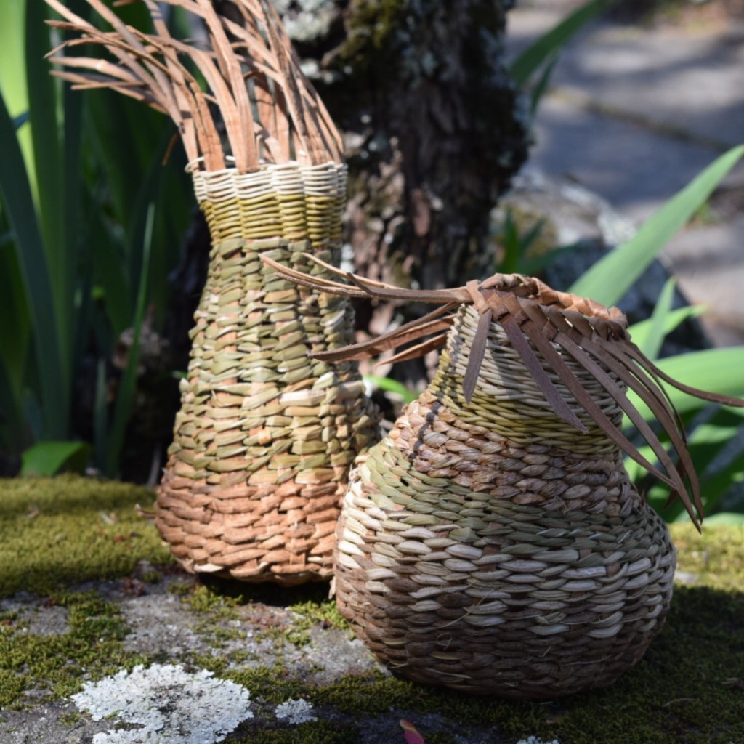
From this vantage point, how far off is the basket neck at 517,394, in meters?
0.439 m, roughly.
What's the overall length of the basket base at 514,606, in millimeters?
Maybe 109 mm.
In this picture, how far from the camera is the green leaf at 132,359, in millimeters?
Estimated at 702 mm.
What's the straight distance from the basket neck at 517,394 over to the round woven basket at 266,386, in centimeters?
I'd say 10.8 cm.
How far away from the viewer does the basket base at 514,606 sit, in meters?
It's about 0.440 m away.
